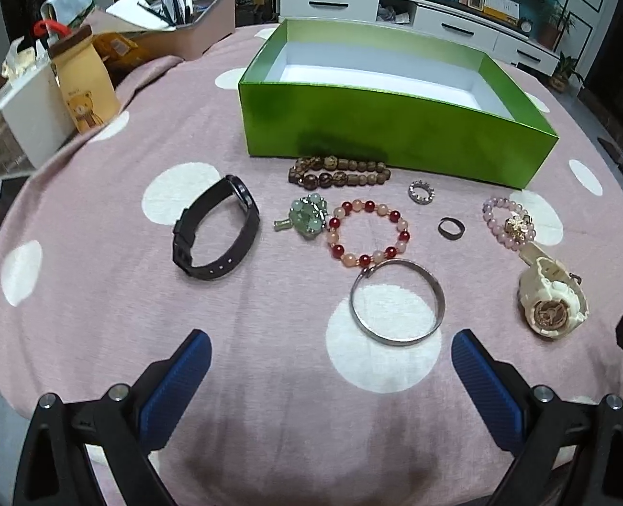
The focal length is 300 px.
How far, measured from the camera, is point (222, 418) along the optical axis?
0.14 metres

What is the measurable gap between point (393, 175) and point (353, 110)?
0.230ft

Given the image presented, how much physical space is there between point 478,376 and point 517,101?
1.005 ft

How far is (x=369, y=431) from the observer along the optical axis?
5.50 inches

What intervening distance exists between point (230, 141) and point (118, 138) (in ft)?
0.49

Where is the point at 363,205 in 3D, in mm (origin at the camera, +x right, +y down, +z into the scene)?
(40, -36, 219)

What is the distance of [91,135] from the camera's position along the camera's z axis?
0.27 meters

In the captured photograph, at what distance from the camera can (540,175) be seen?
0.846ft

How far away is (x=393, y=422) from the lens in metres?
0.14

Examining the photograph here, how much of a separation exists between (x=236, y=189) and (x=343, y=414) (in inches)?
5.97

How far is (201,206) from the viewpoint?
0.656 feet

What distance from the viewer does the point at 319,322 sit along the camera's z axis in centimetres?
17.3

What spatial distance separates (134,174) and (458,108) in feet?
0.94

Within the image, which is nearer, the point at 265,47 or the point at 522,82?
the point at 265,47

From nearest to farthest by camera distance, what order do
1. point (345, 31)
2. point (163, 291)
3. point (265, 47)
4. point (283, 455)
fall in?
point (283, 455)
point (163, 291)
point (265, 47)
point (345, 31)

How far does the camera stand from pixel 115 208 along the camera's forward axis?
215mm

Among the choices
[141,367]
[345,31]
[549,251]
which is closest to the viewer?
[141,367]

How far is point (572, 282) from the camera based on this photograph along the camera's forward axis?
0.549 feet

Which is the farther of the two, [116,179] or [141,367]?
[116,179]

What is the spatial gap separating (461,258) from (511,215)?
85 mm

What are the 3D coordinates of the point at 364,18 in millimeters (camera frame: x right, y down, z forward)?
(300, -1442, 1365)

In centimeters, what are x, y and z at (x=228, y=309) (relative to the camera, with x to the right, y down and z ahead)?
(-5.2, 3.5, 17.5)

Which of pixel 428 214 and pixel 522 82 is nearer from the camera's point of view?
pixel 428 214
